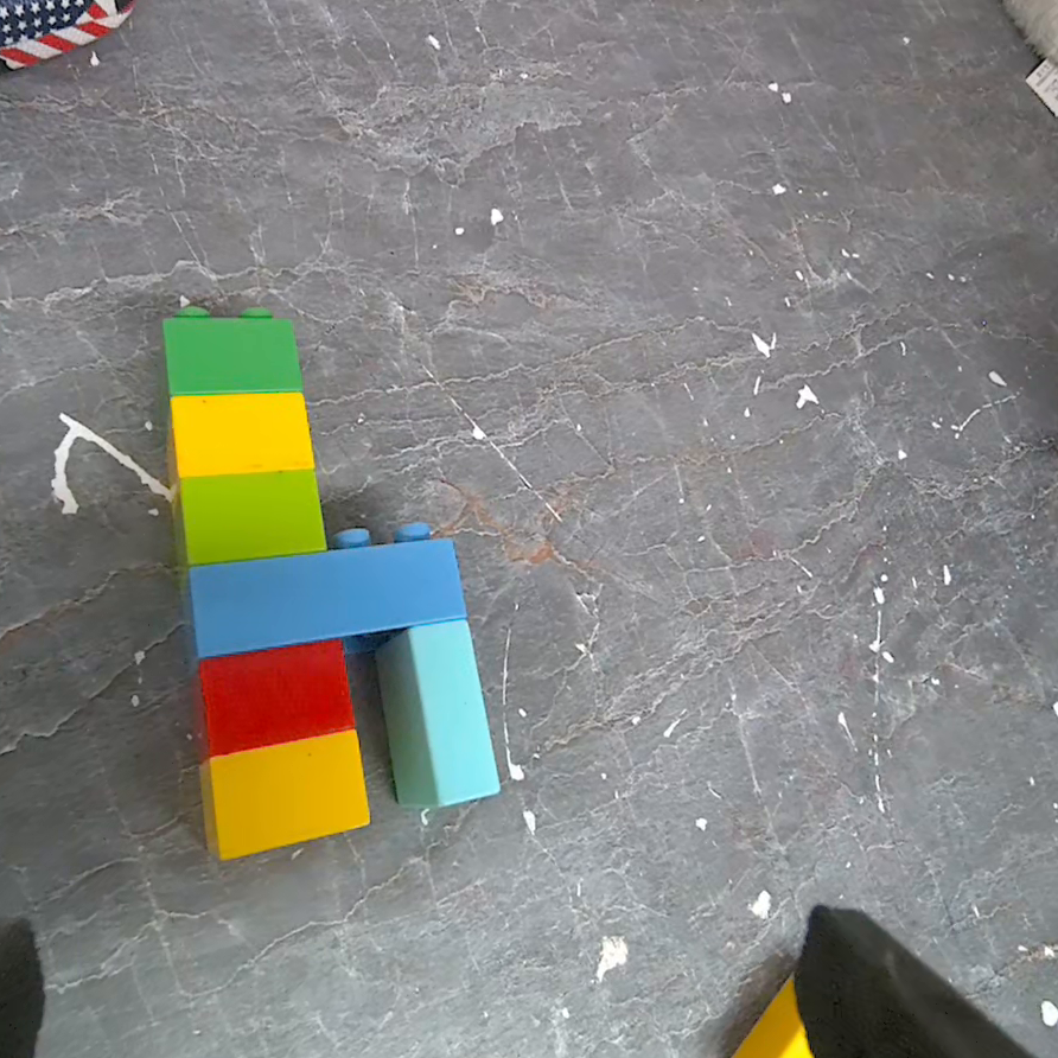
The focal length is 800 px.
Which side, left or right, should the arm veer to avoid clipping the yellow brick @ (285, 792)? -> right
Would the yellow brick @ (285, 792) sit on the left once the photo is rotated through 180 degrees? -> no
